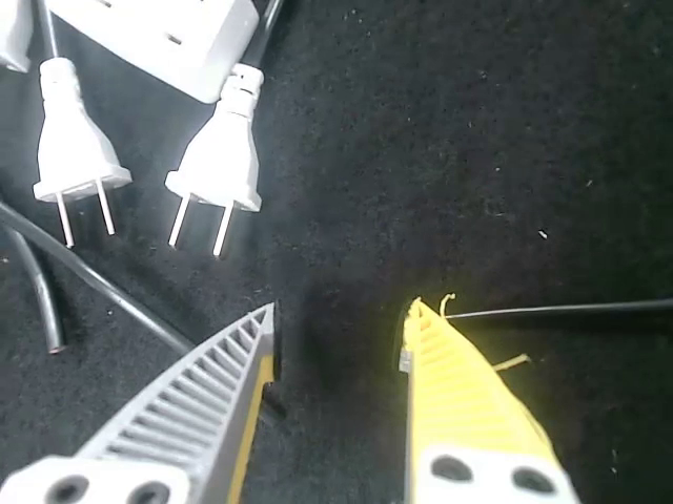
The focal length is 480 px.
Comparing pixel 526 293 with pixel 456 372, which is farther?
pixel 526 293

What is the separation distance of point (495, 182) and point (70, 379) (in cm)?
13.5

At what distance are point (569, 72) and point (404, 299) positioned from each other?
72 mm

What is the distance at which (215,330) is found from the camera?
137mm

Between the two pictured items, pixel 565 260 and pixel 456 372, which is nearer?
pixel 456 372

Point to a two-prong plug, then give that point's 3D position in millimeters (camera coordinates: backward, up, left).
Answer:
[216, 159], at (-125, 22, 28)

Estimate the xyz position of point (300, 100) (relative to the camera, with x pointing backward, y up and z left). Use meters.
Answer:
(-0.134, 0.040, 0.007)

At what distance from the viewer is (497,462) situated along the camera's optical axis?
2.91 inches

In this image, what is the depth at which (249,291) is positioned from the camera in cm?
13.5

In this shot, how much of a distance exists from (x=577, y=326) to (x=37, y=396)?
155 millimetres

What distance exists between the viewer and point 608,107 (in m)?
0.120

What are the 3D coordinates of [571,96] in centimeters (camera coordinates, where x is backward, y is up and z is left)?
(-12.2, 3.8, -6.3)

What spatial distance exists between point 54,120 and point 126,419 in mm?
95

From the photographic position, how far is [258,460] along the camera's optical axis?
0.134 meters

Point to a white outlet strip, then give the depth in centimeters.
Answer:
[167,36], 11.9 centimeters

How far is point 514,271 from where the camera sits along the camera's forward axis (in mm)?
123

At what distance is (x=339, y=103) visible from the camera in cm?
13.2

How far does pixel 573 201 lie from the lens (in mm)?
121

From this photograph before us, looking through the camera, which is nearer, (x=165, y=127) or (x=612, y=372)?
(x=612, y=372)
